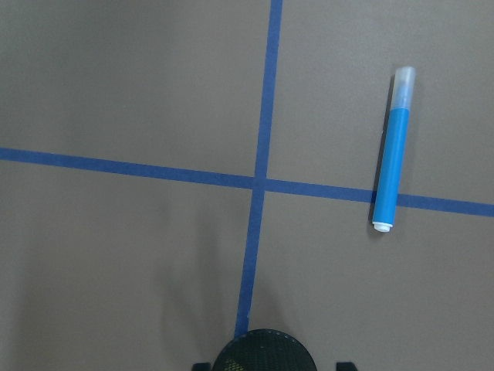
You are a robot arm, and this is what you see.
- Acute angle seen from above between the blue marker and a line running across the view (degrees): 79
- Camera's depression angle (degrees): 83
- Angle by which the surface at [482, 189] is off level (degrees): 0
